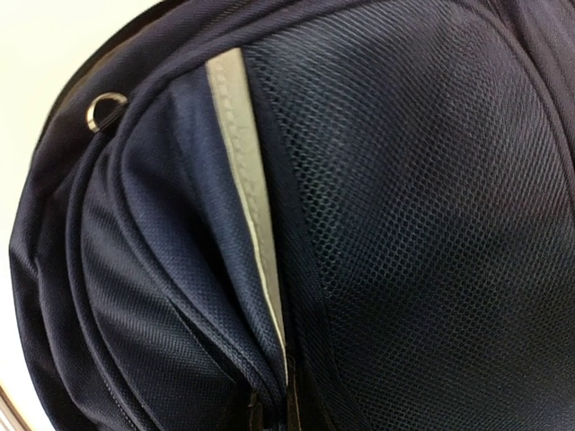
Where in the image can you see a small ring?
(106,111)

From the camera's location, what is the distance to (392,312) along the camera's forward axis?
87 millimetres

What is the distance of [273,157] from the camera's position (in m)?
0.090

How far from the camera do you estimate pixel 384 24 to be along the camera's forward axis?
89 mm

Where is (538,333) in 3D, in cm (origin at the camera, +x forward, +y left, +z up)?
(8.1, -9.5, -4.3)

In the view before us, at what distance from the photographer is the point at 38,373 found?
0.099 m

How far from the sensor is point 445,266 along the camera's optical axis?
0.285 feet

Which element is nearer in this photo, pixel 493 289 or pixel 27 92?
pixel 493 289

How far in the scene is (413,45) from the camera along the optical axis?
0.295ft

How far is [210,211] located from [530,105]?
124mm

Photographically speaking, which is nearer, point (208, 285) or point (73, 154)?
point (208, 285)

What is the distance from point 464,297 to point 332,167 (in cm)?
6.0

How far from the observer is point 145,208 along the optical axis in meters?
0.085

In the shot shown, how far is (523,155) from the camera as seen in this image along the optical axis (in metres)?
0.087

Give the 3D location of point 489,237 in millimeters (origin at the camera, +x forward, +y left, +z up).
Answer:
(86, -69, -7)

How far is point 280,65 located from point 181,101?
1.33 inches

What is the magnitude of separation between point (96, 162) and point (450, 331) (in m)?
0.136

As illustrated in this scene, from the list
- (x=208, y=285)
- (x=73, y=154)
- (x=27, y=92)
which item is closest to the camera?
(x=208, y=285)
